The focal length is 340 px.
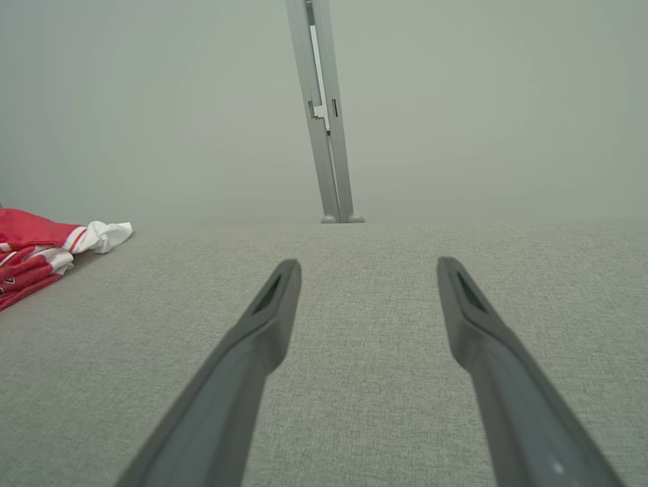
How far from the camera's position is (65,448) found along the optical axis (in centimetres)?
23.6

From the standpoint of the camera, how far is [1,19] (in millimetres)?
780

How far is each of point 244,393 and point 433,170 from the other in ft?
2.380

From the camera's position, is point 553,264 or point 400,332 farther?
point 553,264

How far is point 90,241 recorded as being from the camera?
0.491 m

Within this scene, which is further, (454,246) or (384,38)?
(384,38)

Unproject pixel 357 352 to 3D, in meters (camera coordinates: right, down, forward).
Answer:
(0.026, 0.083, 0.257)

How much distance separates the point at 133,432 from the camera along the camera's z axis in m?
0.236

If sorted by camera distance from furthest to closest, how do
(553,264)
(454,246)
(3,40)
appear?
(3,40) > (454,246) > (553,264)

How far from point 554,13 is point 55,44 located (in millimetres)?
1033

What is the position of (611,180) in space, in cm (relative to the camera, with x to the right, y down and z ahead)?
(59.8, -13.2, 64.0)

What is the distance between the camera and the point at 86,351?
1.038ft

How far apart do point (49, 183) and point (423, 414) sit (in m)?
1.173

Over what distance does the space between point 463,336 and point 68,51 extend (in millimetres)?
1036

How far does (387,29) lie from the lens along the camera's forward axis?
61.6 centimetres

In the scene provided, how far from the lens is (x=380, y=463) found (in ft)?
0.616

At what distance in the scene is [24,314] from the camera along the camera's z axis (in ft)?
1.299

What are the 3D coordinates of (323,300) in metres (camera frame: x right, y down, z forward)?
(0.000, 0.053, 0.318)

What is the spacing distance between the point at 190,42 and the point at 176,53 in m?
0.041

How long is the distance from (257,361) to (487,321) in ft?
0.179

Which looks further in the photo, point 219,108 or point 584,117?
point 219,108

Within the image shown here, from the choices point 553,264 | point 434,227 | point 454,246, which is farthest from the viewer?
point 434,227

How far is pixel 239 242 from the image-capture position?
0.474 meters
